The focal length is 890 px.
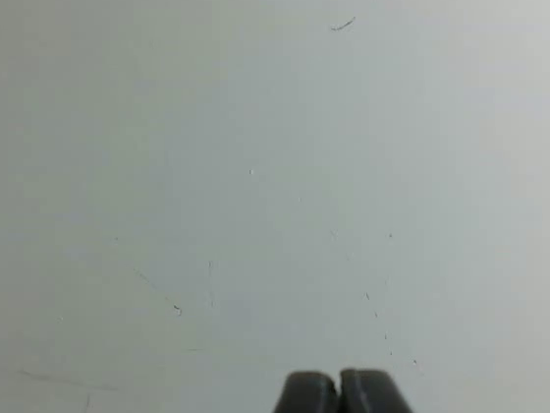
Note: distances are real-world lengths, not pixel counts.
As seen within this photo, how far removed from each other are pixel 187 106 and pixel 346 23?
0.10 meters

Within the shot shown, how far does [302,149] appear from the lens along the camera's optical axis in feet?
1.61

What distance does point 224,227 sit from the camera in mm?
509

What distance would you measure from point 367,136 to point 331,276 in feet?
0.27

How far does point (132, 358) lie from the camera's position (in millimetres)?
535

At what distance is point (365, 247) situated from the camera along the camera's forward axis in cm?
49.3

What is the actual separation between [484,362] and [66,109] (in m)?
0.28

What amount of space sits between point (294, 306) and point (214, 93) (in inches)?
5.04

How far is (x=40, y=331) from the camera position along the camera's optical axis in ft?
1.79

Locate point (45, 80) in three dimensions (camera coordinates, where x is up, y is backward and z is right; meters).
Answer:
(0.072, -0.516, -0.131)

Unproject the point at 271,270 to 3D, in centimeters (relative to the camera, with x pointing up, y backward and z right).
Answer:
(-3.7, -50.7, -0.2)

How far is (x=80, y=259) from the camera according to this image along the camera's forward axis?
20.91 inches

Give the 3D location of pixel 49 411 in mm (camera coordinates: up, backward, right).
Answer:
(-125, -551, -137)

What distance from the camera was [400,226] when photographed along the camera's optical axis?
487 mm

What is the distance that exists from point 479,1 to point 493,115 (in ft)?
0.20

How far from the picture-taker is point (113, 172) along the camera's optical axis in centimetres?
51.7

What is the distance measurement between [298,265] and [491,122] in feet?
0.43

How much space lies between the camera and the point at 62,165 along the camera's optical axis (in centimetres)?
52.3
